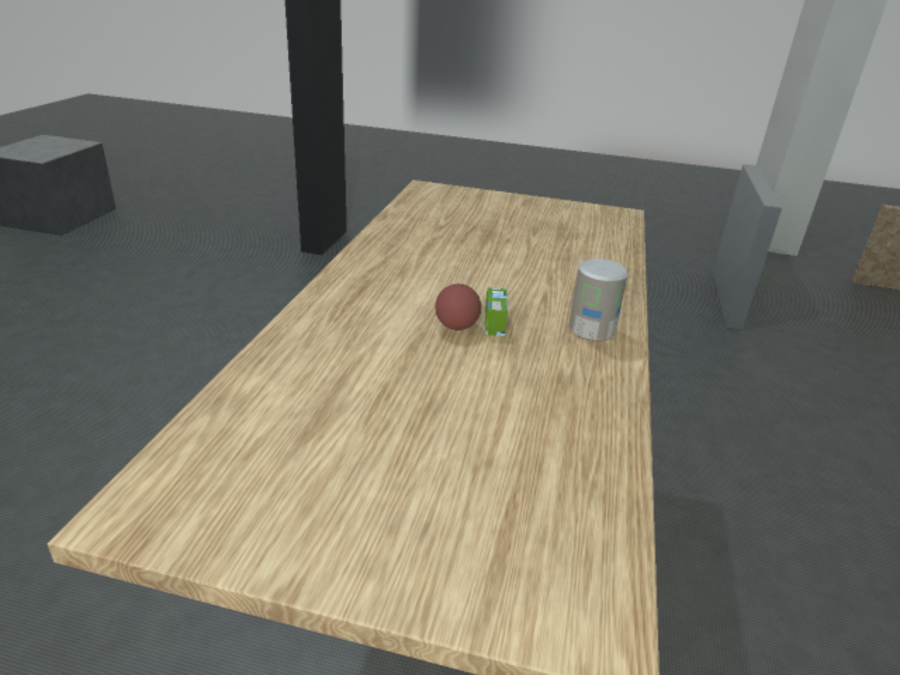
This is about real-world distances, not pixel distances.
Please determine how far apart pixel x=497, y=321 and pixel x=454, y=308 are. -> 7.1 cm
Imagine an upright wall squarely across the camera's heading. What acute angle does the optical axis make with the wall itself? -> 59 deg
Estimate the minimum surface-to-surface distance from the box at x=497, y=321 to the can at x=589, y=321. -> 10.3 cm
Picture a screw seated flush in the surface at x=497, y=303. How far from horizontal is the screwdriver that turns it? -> 88 deg
